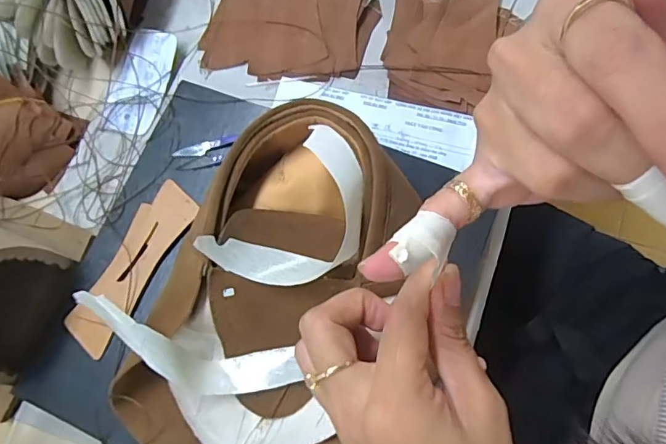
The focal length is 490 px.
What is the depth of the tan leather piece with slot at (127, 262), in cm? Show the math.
Endpoints: (183, 189), (79, 343)
Actual size ≈ 15.3 cm
Size in the image = √((183 - 79)² + (343 - 189)²) = 186 px
Depth = focal length × actual size / size in the image = 490 × 15.3 / 186 = 40.3 cm
